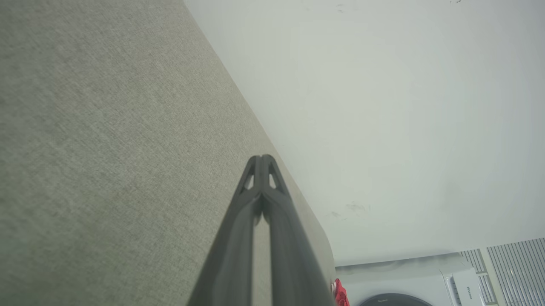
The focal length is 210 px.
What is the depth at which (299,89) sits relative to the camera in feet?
1.998

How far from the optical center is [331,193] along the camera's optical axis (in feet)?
2.776

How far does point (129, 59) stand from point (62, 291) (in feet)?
0.608

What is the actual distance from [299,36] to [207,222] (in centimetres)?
49.4

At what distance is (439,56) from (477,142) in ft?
1.138

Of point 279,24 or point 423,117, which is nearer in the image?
point 279,24

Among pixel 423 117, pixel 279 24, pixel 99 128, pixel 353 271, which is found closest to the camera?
pixel 99 128

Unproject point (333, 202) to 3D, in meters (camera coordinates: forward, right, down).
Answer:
(0.875, 0.260, 0.241)

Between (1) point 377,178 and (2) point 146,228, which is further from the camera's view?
(1) point 377,178

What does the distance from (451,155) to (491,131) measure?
0.128m

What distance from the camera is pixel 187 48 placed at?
0.968 feet

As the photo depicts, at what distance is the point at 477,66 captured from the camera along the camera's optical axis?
52.7 cm

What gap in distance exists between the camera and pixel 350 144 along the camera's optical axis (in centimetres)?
70.4

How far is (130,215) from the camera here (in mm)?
151

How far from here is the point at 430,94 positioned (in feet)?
1.922

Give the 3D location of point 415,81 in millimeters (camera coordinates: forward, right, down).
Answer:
(569, 399, -176)

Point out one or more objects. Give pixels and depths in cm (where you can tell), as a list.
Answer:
- dark round door (396, 298)
- garment (340, 293): 51.2 cm

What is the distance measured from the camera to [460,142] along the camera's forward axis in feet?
2.175
